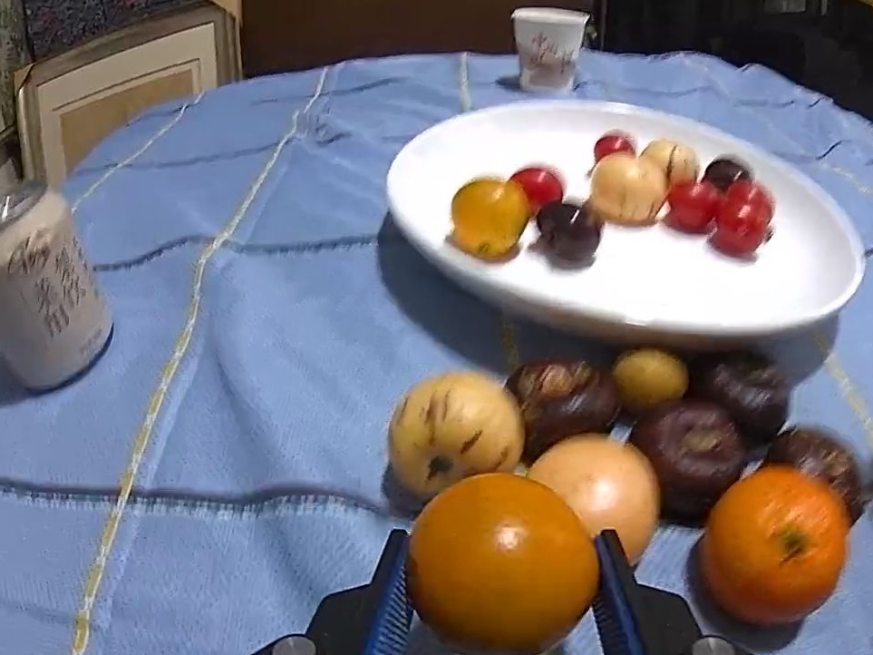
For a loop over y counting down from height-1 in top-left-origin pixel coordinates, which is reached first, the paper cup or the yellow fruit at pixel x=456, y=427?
The yellow fruit

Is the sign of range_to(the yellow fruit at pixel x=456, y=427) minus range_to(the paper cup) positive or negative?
Negative

